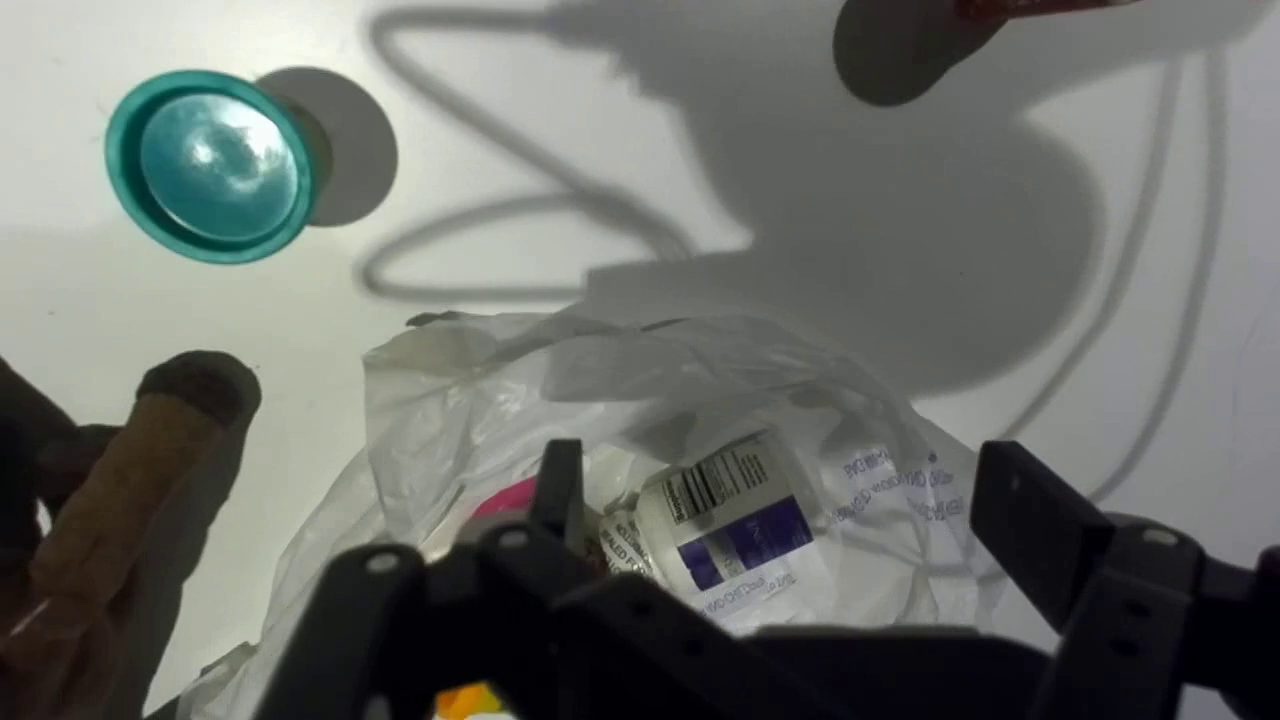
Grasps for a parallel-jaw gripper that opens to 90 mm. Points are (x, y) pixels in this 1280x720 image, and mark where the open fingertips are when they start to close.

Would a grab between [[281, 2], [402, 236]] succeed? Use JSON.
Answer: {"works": false, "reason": "slips"}

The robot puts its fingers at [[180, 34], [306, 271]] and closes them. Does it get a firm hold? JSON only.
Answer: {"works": true}

